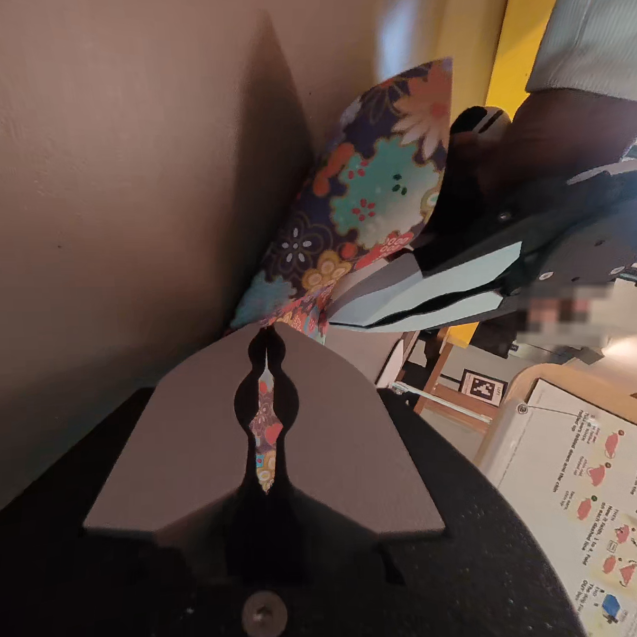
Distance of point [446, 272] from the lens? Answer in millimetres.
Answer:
181 millimetres
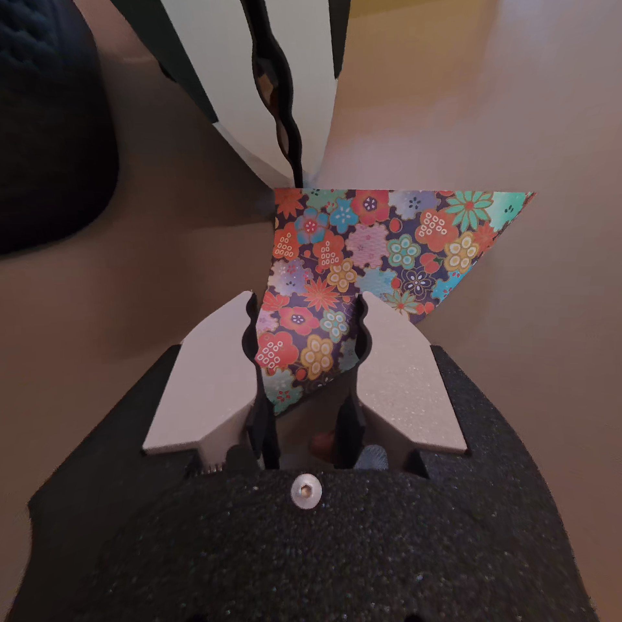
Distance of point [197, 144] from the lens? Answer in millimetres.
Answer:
165 millimetres
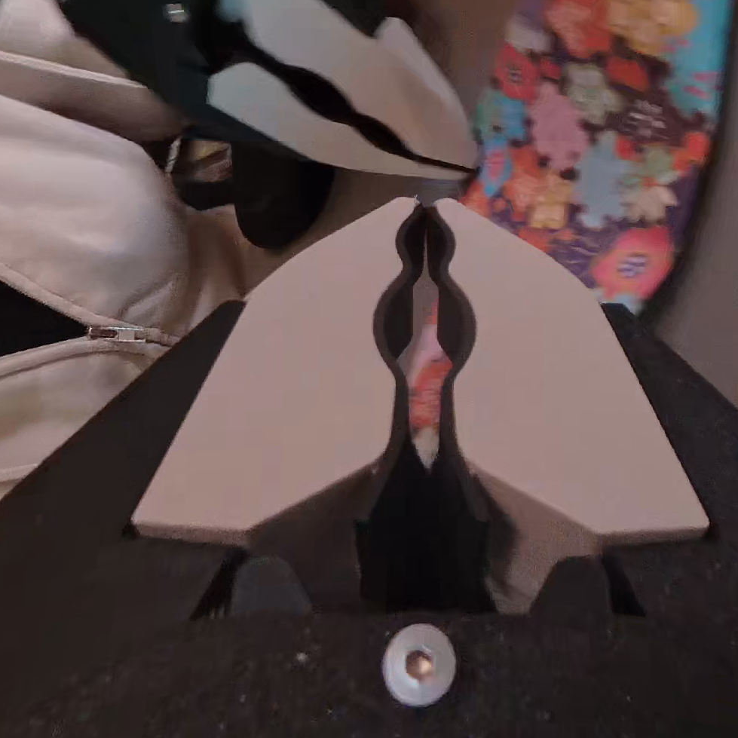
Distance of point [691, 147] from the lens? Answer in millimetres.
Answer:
119 millimetres
